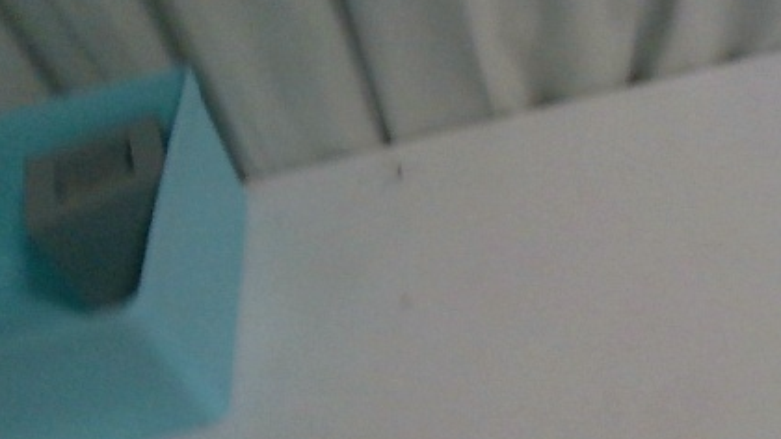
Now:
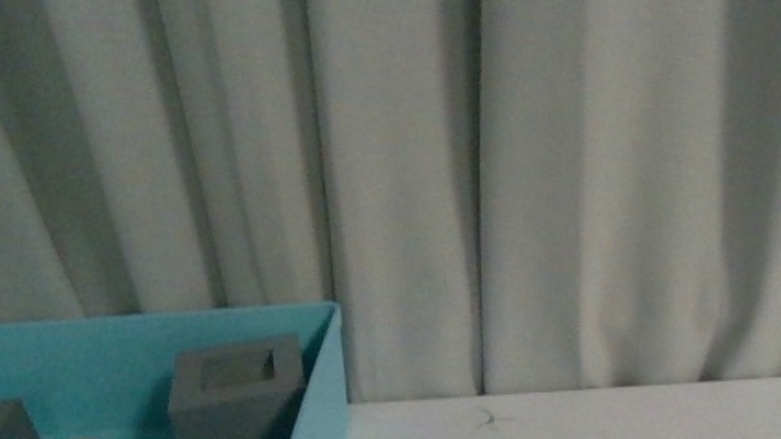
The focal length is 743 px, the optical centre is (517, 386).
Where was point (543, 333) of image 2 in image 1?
[437, 59]
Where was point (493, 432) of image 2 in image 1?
[403, 184]
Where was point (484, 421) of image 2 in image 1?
[392, 173]
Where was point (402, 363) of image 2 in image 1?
[288, 124]
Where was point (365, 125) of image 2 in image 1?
out of view
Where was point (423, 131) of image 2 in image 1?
out of view
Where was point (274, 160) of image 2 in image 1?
out of view
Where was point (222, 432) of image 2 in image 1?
[94, 241]
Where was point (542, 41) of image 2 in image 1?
out of view
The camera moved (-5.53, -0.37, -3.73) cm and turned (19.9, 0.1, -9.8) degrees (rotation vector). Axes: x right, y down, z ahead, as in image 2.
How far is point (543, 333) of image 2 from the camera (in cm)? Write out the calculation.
Match in image 1: (437, 59)
Lens distortion: small
With the camera's turn undone = (437, 59) rotated by (-19.9, -0.1, 9.8) degrees = (474, 327)
Parallax in x = 474 - 543 = -69 px
Pixels from centre = 474 - 517 = -43 px
Depth = (focal length * move right - pixels from centre * move ahead) / parallax = (743 * (-5.53) - (-43) * (-3.73)) / (-69) = (-4108.79 - 160.39) / (-69) = -4269.18 / (-69) = 61.9 cm
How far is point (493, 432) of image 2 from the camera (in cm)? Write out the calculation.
Match in image 1: (403, 184)
Lens distortion: small
With the camera's turn undone = (403, 184) rotated by (-19.9, -0.1, 9.8) degrees = (419, 430)
Parallax in x = 419 - 493 = -74 px
Pixels from centre = 419 - 517 = -98 px
Depth = (focal length * move right - pixels from centre * move ahead) / parallax = (743 * (-5.53) - (-98) * (-3.73)) / (-74) = (-4108.79 - 365.54) / (-74) = -4474.33 / (-74) = 60.5 cm
